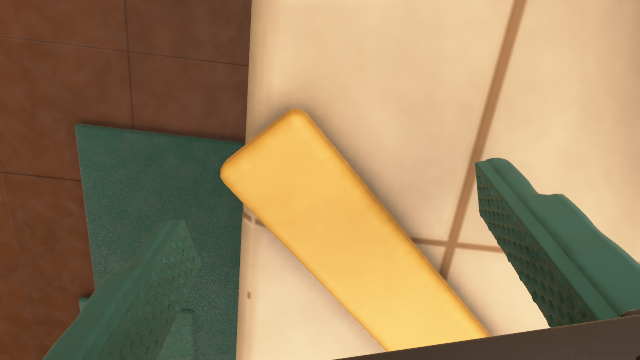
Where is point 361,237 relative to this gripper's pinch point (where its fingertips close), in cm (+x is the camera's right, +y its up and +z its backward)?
(1.3, -0.9, -1.4)

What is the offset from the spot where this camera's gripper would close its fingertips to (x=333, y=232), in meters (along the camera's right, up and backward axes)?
(0.002, -0.008, -0.014)

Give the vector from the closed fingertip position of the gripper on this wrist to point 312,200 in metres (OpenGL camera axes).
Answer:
(-0.006, 0.005, -0.008)

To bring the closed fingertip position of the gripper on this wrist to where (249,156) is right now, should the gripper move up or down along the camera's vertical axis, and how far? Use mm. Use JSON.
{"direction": "up", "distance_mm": 21}

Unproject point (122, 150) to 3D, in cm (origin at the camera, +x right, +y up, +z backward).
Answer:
(-50.3, 7.5, -111.2)

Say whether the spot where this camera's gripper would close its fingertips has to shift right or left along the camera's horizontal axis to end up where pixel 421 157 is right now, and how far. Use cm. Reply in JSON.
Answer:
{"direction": "right", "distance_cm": 3.6}

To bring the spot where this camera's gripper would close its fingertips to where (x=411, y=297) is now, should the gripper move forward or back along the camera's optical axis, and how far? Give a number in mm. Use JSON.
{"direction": "forward", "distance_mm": 25}

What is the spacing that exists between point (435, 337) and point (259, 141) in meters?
0.112

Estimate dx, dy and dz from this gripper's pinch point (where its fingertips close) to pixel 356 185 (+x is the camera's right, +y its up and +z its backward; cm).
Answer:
(1.0, 1.0, -0.7)

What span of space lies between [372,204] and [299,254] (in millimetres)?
35

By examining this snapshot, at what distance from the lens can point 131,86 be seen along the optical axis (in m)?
1.068

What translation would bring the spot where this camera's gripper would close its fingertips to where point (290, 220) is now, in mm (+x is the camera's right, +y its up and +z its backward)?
(-14, -3, -12)

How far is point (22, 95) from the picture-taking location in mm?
1084

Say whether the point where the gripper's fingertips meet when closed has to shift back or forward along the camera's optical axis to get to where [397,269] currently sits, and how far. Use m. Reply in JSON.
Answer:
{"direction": "forward", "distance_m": 0.020}

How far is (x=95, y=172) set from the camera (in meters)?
1.139

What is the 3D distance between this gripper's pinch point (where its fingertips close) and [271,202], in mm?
23

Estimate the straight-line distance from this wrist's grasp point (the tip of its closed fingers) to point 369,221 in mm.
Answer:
19

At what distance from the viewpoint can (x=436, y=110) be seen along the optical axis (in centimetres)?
16.0

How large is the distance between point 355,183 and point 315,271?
4.1 centimetres

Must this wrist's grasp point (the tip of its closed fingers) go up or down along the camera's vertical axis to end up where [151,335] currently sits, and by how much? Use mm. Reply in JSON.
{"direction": "down", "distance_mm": 30}
